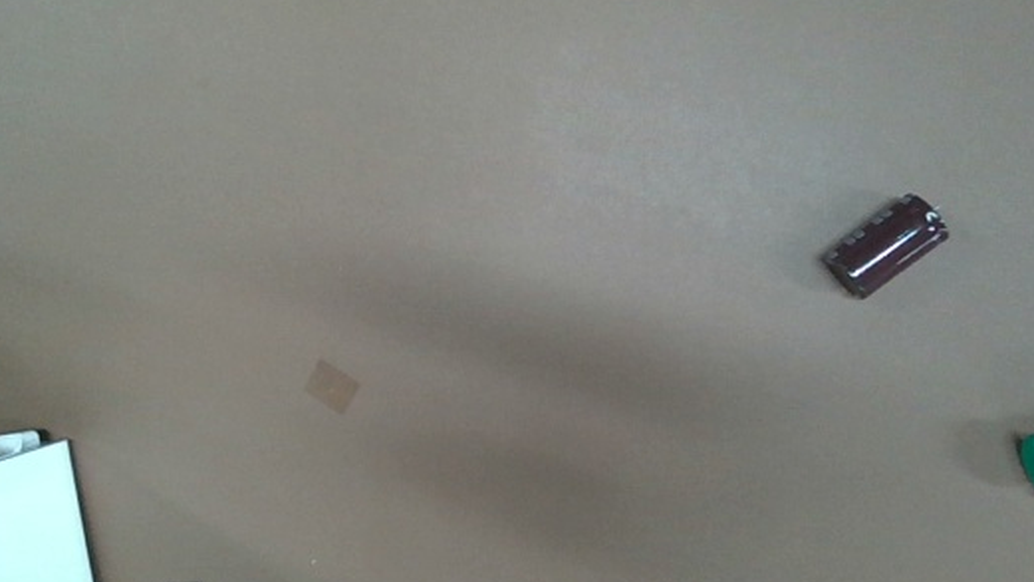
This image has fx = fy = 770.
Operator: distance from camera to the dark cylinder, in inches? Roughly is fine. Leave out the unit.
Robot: 15
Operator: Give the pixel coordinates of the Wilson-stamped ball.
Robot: Not in view.
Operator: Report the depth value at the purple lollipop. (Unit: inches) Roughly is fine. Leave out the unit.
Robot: Not in frame.
